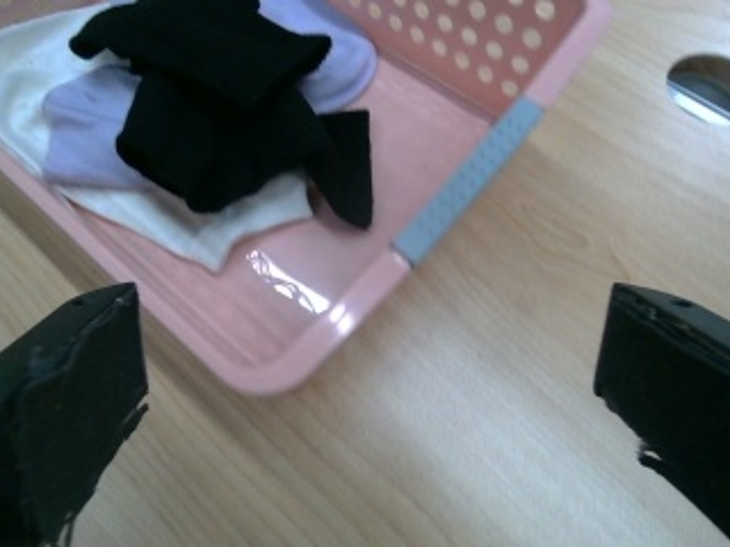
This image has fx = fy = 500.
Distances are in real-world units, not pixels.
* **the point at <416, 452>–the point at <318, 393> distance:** 5.0 centimeters.
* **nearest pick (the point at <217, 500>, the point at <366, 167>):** The point at <217, 500>.
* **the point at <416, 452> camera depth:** 21.9 centimeters.
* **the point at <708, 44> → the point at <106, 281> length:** 36.6 centimeters.
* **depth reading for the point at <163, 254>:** 24.6 centimeters.
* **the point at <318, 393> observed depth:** 22.6 centimeters.
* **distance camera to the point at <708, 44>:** 30.6 centimeters.
